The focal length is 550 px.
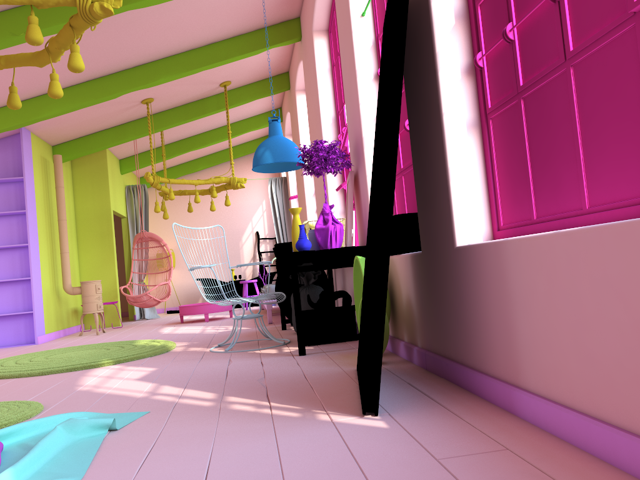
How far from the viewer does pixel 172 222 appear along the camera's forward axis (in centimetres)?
1331

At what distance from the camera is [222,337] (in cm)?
633

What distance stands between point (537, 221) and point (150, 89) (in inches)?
280

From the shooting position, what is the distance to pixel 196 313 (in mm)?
8868

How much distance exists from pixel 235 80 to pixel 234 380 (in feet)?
21.8

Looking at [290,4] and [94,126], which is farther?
[94,126]

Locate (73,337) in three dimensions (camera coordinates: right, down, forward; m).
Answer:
(-3.68, 1.37, 8.28)

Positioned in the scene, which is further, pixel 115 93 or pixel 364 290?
pixel 115 93

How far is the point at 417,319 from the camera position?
3.46 meters

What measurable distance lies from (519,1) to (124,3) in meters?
4.18

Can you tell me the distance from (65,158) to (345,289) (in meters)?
5.73

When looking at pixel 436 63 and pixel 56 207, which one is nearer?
pixel 436 63

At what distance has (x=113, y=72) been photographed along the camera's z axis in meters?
7.20

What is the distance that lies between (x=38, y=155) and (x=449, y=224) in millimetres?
7501

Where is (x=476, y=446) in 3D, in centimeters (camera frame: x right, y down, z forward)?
(53, 68, 189)

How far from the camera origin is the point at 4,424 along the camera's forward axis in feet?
9.34

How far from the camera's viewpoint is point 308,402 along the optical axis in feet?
9.07

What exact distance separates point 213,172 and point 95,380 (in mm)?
9897

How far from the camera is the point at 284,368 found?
382 cm

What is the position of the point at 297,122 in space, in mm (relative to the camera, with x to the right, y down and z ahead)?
(-358, -1995, 8945)

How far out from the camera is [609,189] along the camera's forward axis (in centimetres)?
190

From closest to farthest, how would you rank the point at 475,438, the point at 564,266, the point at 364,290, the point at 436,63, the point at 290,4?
1. the point at 564,266
2. the point at 475,438
3. the point at 436,63
4. the point at 364,290
5. the point at 290,4

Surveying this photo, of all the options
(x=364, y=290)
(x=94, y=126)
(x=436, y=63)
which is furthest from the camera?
(x=94, y=126)
